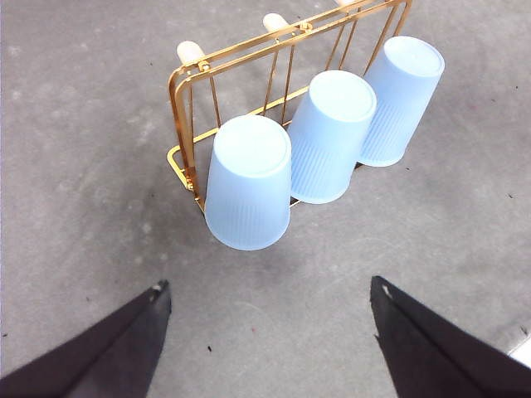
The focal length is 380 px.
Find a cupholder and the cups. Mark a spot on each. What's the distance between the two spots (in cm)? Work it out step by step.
Cupholder: pixel (186, 125), depth ≈ 30.5 cm
Cups: pixel (247, 191), depth ≈ 25.3 cm
Offset in the image plane ≈ 7.6 cm
Depth offset = 30.5 - 25.3 = 5.2 cm
Distance = √(offset in the image plane² + depth offset²) = √(7.6² + 5.2²) = 9.2 cm
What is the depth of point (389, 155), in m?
0.393
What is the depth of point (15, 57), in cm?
46.8
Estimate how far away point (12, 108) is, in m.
0.436
